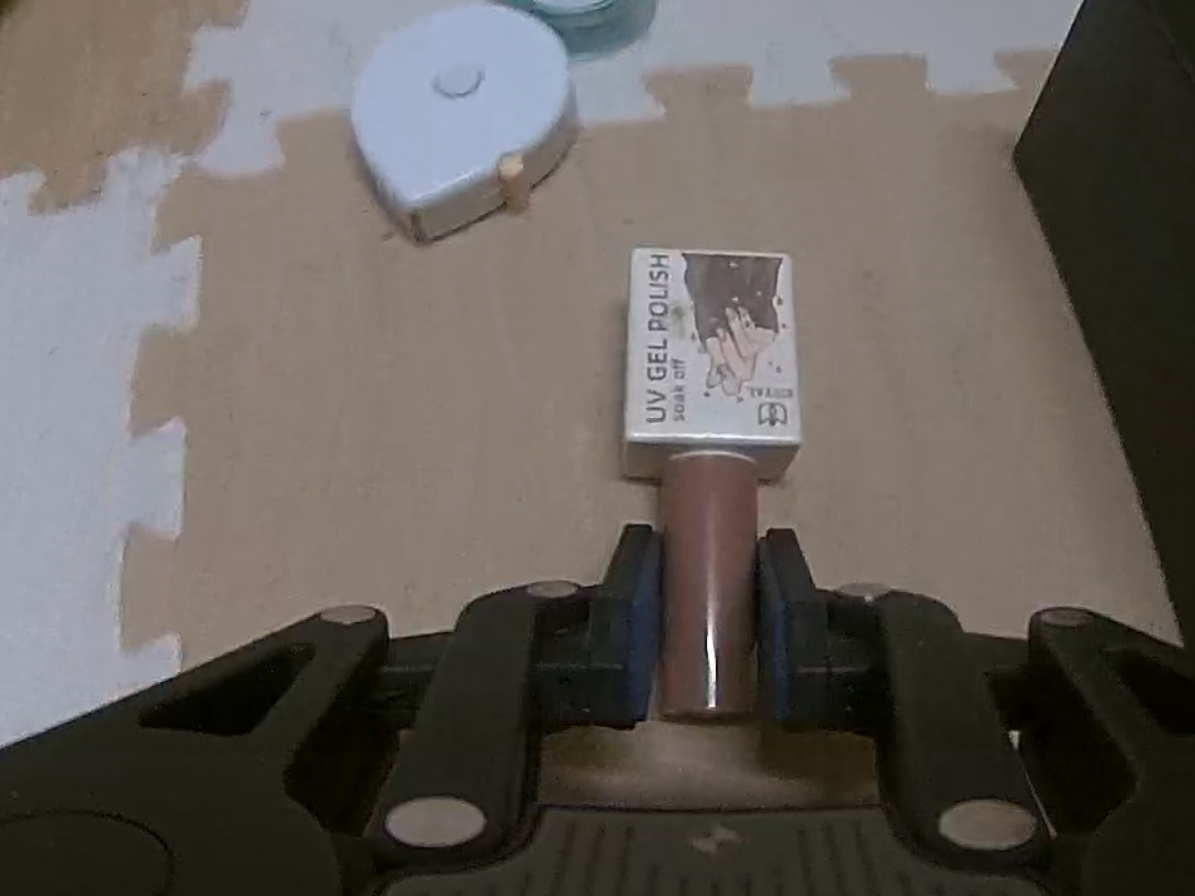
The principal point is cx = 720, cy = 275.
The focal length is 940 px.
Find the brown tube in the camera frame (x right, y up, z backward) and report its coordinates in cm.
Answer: (0.0, -2.5, -15.0)
